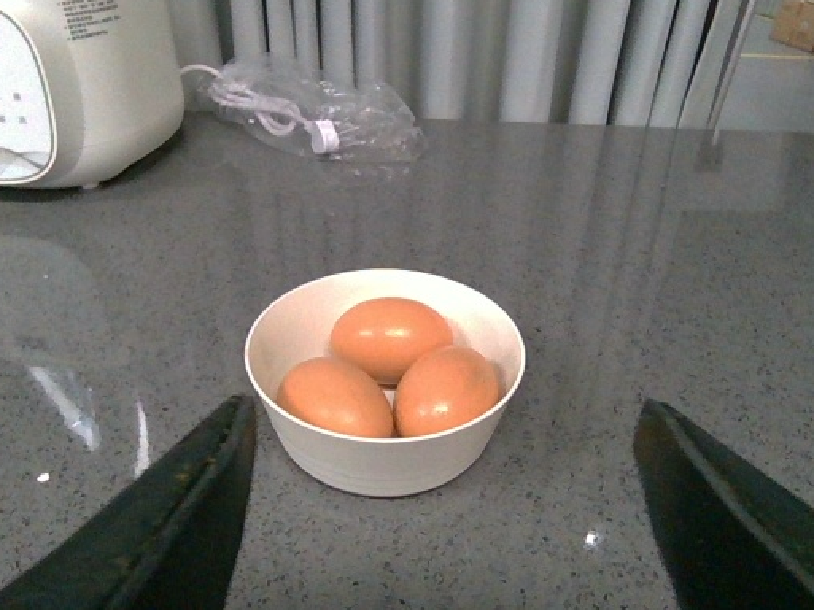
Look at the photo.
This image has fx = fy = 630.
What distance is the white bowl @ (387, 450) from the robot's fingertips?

135 millimeters.

